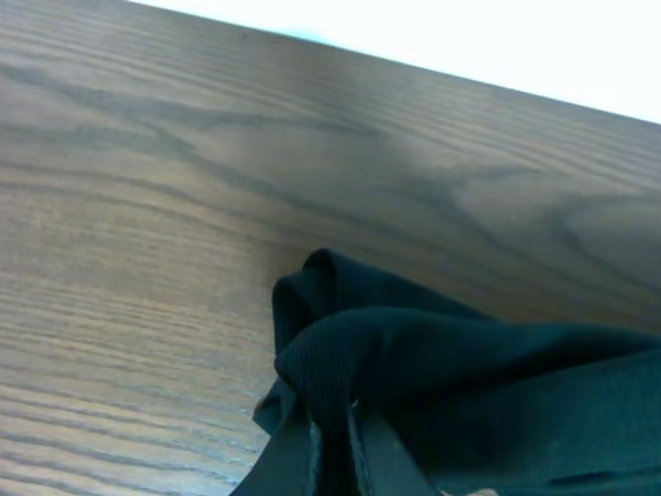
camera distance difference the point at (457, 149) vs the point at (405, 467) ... 26.3 centimetres
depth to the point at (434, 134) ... 32.5 centimetres
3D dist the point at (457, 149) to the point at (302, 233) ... 13.0 centimetres
